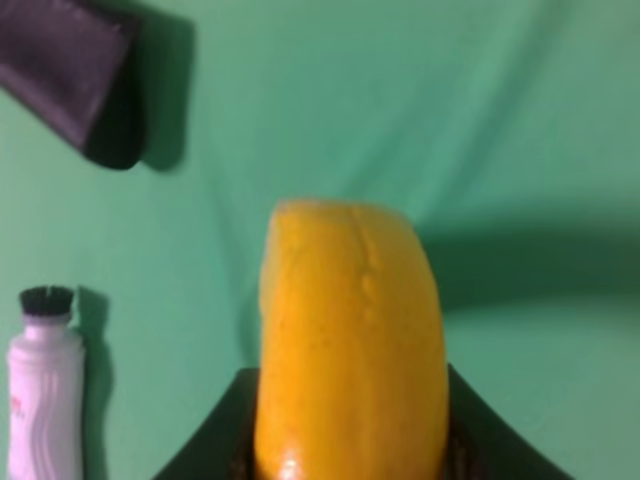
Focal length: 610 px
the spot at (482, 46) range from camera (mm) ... 218
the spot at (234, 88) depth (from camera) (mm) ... 284
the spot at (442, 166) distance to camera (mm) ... 229
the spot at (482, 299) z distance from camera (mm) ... 224
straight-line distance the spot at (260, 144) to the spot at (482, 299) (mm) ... 121
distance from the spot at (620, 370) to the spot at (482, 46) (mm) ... 119
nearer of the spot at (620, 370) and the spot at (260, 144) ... spot at (620, 370)
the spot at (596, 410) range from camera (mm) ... 204
